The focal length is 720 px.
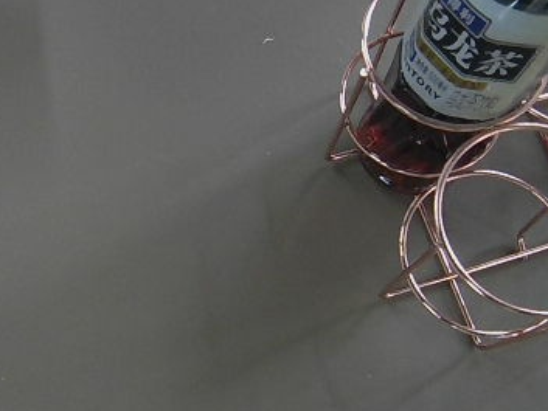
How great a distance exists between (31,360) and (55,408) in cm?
3.0

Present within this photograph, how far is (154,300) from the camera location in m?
0.407

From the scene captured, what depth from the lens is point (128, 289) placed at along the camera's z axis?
40.7 cm

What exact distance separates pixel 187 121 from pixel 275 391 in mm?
171

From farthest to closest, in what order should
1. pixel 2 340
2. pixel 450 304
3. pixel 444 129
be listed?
pixel 450 304 → pixel 2 340 → pixel 444 129

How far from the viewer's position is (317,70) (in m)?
0.463

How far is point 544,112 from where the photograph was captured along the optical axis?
46.9 cm

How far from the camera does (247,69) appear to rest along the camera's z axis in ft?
1.508

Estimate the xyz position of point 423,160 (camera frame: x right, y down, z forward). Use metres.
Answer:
(0.077, -0.023, 0.392)

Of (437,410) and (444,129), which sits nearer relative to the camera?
(444,129)

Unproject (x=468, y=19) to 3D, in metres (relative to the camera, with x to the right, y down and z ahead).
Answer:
(0.072, -0.070, 0.288)

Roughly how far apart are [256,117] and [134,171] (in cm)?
8.3

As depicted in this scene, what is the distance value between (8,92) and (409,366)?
29.1 cm

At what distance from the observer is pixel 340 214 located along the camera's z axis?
0.434 metres

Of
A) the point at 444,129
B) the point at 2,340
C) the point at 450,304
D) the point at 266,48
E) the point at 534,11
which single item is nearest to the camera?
the point at 534,11

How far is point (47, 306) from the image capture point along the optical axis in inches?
15.73

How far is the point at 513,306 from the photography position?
42.1 centimetres

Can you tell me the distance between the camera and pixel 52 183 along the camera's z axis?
1.389 feet

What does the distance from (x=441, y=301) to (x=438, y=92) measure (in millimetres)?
142

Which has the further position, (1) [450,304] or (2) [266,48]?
(2) [266,48]

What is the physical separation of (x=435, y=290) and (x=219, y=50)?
0.197 m

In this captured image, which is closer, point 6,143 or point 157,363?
point 157,363

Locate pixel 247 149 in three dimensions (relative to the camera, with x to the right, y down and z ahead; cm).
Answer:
(-1.6, -3.4, 44.2)
